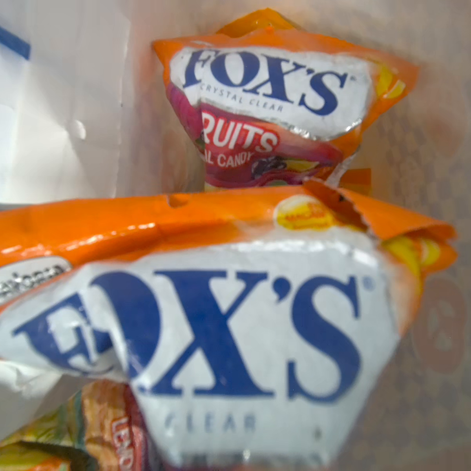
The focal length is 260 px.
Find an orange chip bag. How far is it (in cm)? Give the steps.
Pixel: (278, 94)
Edges: (183, 126), (406, 61)
Size in pixels = √((406 − 183)² + (126 − 61)²) = 232 px
Physical size ≈ 10.6 cm
Distance = focal length × physical size / size in pixels = 260 × 10.6 / 232 = 11.9 cm
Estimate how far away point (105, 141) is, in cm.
11.2
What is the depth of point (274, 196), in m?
0.063
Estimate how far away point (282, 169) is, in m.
0.122
